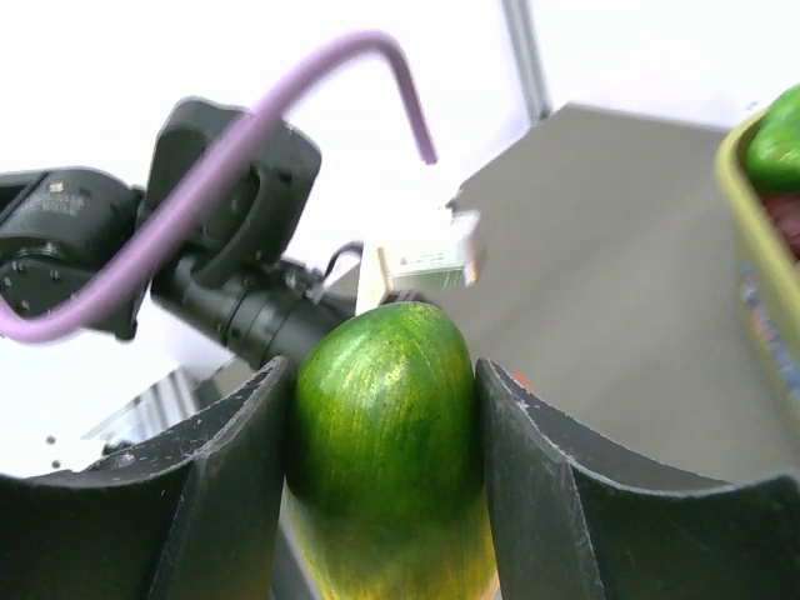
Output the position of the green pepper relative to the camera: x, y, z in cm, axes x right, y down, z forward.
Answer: (24.9, -10.1, 32.3)
